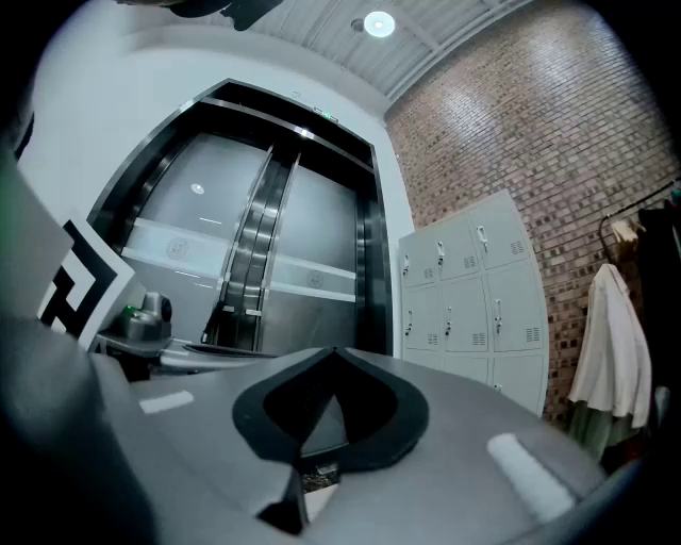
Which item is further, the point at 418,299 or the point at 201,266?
the point at 418,299

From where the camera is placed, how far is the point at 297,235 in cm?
112.7

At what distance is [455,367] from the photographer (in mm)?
730

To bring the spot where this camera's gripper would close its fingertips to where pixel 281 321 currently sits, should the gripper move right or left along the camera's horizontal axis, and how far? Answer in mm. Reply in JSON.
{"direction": "left", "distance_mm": 346}

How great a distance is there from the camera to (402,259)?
128.3 centimetres

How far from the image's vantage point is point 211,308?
693mm

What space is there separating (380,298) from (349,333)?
0.348 m

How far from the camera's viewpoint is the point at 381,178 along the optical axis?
161.5cm

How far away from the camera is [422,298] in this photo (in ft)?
3.441

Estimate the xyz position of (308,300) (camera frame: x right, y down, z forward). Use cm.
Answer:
(-21.2, 20.1, 104.3)

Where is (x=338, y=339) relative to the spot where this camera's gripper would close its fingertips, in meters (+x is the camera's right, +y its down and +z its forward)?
(-0.001, 0.433, 0.979)

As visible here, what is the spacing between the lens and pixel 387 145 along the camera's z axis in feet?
7.204

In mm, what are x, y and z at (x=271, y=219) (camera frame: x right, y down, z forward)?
(-470, -349, 1032)

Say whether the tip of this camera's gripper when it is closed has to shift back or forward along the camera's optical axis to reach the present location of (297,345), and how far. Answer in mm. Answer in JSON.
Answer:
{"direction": "forward", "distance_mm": 813}

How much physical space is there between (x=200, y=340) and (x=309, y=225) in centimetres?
102.6

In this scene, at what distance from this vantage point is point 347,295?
1227 millimetres

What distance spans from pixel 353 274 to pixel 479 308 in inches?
35.93

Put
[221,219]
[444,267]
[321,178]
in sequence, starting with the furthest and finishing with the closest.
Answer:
[321,178]
[444,267]
[221,219]

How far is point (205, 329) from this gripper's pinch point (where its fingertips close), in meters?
0.883

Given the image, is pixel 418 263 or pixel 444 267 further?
pixel 418 263

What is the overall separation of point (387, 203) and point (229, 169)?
141.3cm

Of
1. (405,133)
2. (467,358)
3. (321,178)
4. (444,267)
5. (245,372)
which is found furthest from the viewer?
(405,133)

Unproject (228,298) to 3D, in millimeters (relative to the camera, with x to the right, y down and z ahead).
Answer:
(-610, 154, 767)

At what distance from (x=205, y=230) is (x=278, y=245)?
45.9 cm

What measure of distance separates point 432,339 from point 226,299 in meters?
1.260

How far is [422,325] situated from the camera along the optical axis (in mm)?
997

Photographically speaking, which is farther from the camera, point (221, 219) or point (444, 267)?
point (444, 267)
